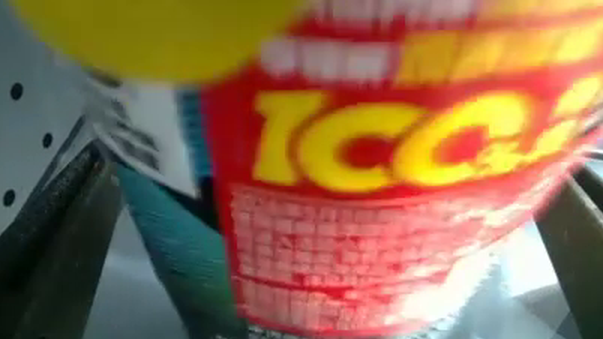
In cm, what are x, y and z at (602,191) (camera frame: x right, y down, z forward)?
(5.8, 0.4, 9.8)

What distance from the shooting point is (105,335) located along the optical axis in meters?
0.193

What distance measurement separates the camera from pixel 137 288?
8.12 inches

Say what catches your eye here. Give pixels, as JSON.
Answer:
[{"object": "can", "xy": [407, 198]}]

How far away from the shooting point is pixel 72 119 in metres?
0.177

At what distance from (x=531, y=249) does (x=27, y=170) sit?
8.38 inches

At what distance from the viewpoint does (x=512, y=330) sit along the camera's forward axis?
0.209m

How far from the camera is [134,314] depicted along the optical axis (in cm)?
20.0

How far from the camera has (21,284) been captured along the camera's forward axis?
7.7 cm

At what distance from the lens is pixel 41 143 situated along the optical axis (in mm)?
161

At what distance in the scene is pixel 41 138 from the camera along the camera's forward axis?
161 mm

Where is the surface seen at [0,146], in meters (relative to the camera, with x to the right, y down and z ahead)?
(-0.089, -0.007, 0.143)
